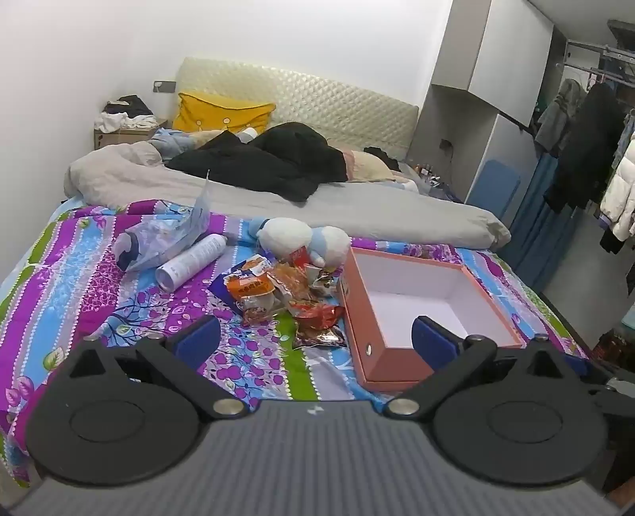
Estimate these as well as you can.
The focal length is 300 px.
> What's the spatial distance between point (502,106) and point (476,162) in cm?
51.1 cm
> Please tell me the depth of point (277,262) as seen from the camera. I need it in cm.
69.8 cm
> Work out how far point (502,106) is from the camera's viewpoint. I need it in cm.
172.2 cm
> Is point (86,282) less than 90 cm out from the lens?
Yes
